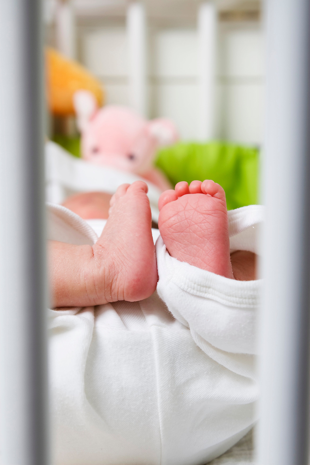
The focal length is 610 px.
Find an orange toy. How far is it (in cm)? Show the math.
Position in the image: (68, 83)
Edges: (45, 49), (99, 106)
Apparent span = sqrt((99 - 45)**2 + (106 - 49)**2) = 79 px
Real span ~ 8.9 cm
Depth = focal length * real span / apparent span = 610 * 8.9 / 79 = 68.7 cm
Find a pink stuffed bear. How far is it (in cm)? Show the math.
Position in the image: (122, 137)
Edges: (74, 107), (170, 185)
Apparent span = sqrt((170 - 74)**2 + (185 - 107)**2) = 124 px
Real span ~ 13.2 cm
Depth = focal length * real span / apparent span = 610 * 13.2 / 124 = 64.9 cm
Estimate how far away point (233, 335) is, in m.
0.369
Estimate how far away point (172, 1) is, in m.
0.727
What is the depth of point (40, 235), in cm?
31.4
